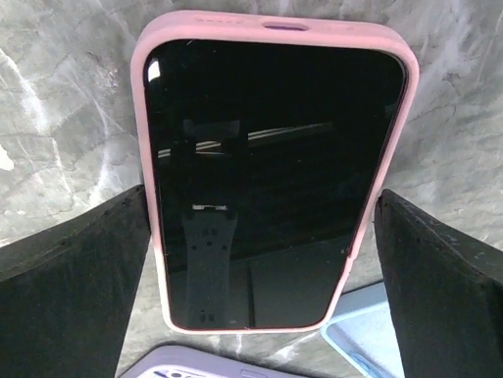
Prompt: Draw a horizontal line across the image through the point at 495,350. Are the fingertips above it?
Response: Yes.

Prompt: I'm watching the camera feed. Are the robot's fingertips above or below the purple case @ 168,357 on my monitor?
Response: The robot's fingertips appear above the purple case @ 168,357 in the photo.

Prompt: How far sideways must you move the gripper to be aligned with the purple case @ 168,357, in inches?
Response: Something like 2 in to the left.

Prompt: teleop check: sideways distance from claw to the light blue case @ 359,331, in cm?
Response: Looks like 5 cm to the right.

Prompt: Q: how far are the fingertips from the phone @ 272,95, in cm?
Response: Close to 5 cm.

